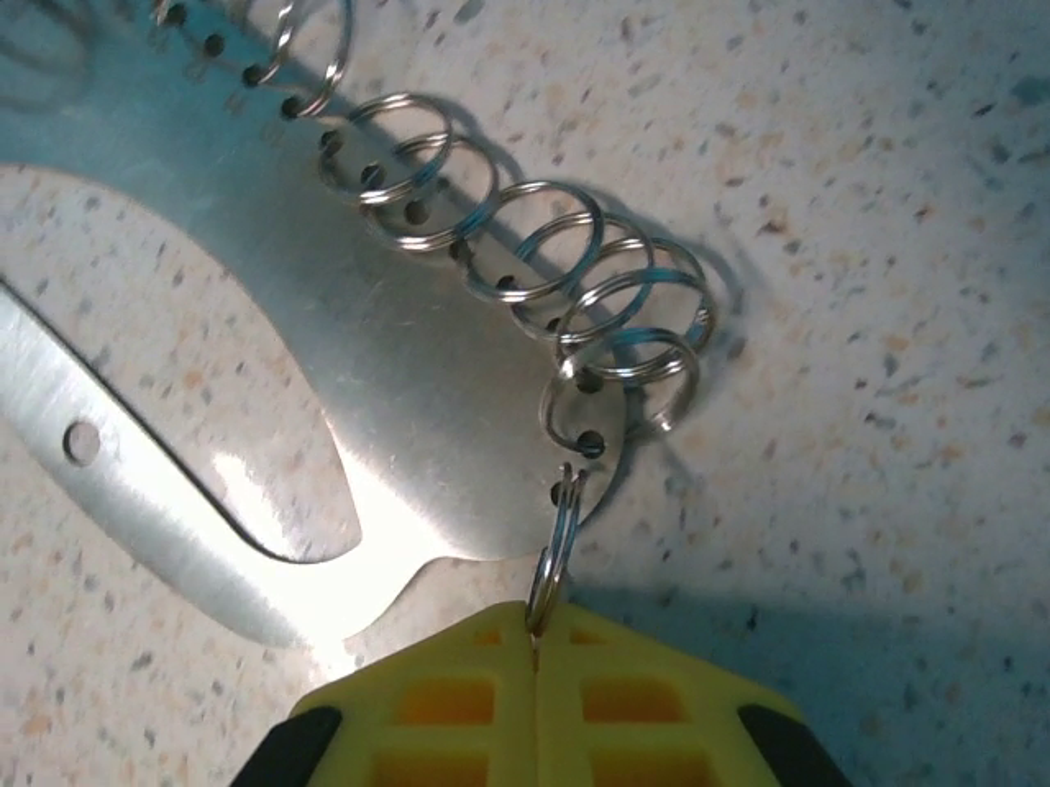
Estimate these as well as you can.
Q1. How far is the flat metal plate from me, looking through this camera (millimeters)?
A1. 103 millimetres

